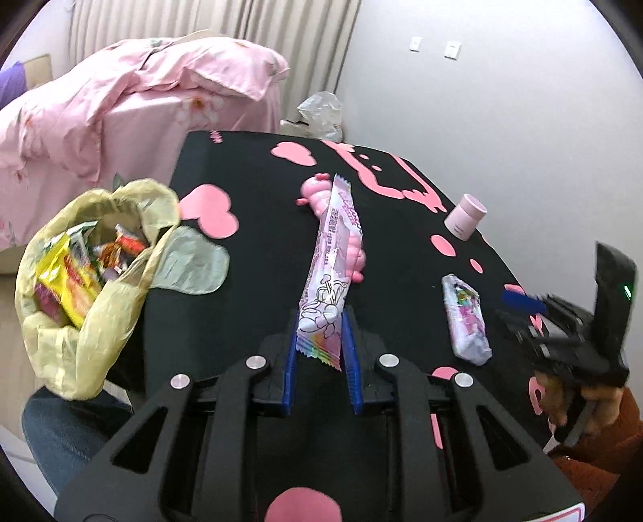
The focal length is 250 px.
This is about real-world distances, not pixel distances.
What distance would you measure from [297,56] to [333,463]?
2.393 metres

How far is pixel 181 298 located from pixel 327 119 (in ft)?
6.027

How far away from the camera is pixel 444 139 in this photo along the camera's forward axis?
0.869 meters

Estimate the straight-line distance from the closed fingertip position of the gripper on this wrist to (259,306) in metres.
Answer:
0.068

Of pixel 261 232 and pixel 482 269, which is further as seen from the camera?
pixel 482 269

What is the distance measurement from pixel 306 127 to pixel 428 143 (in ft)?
4.273

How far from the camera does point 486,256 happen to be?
0.365m

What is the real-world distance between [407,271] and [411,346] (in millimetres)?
95

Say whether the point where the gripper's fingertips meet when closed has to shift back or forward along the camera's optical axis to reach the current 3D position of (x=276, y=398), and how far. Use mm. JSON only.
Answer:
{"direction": "back", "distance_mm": 65}

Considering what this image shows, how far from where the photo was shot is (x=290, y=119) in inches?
80.07

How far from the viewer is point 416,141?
41.30 inches

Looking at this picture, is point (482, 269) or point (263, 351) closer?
point (263, 351)

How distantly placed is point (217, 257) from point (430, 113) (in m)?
1.154

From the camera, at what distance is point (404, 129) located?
1125mm

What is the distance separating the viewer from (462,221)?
0.357m

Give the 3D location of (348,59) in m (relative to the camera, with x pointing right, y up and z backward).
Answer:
(0.255, 1.692, -1.611)

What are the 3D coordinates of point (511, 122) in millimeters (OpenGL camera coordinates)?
(639, 445, -537)

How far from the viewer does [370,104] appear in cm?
139.6

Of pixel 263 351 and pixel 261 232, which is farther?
pixel 261 232

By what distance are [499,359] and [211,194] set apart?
380 mm

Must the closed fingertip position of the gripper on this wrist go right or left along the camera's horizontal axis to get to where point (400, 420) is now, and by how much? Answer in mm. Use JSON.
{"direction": "right", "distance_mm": 22}

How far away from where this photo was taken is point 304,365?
16.0 centimetres

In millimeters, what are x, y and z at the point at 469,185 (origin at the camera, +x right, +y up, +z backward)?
(570, 269, -779)

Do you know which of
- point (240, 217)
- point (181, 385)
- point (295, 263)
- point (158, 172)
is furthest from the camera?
point (158, 172)

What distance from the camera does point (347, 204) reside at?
15.8 centimetres

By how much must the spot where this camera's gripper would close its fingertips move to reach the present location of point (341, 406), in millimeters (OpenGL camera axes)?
(15, -66, -14)

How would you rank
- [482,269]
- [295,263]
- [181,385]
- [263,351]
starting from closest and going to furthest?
[181,385]
[263,351]
[295,263]
[482,269]
